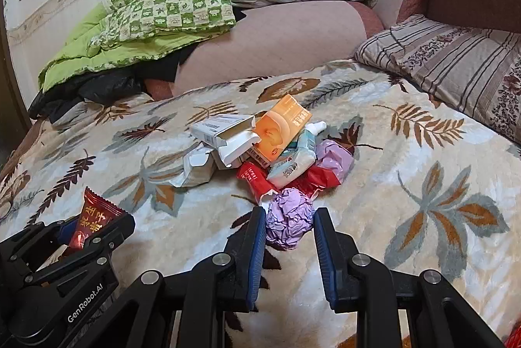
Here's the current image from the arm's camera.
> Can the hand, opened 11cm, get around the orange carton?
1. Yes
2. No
1
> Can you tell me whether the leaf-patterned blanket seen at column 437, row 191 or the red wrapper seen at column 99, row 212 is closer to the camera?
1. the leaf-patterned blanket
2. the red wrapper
2
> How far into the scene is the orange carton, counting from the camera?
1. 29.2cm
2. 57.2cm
1
